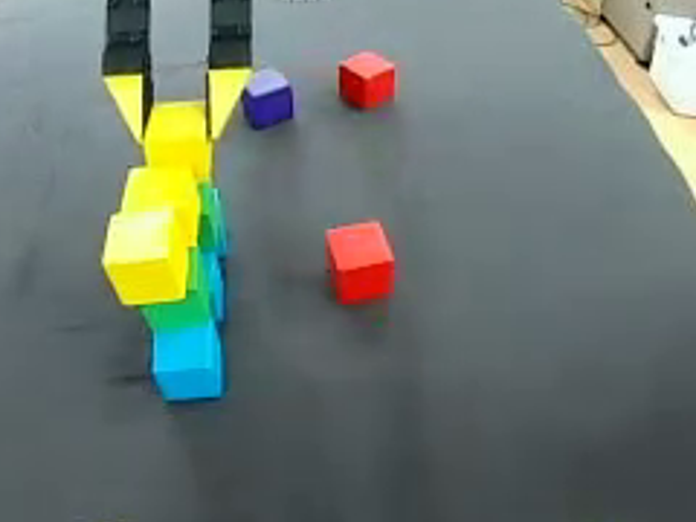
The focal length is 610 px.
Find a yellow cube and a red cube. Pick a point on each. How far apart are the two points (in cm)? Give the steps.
Yellow cube: at (146, 262), depth ~ 25.0 cm
Red cube: at (361, 253), depth ~ 32.6 cm
Difference across the image ~ 9.3 cm
Depth difference = 32.6 - 25.0 = 7.6 cm
Distance = sqrt(difference across the image**2 + depth difference**2) = sqrt(9.3**2 + 7.6**2) = 12.0 cm
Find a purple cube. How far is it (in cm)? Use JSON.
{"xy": [271, 94], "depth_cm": 41.3}
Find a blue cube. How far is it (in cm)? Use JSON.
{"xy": [187, 355], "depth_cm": 28.6}
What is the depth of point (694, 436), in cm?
29.4
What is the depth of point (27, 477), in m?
0.283
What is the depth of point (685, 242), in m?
0.373
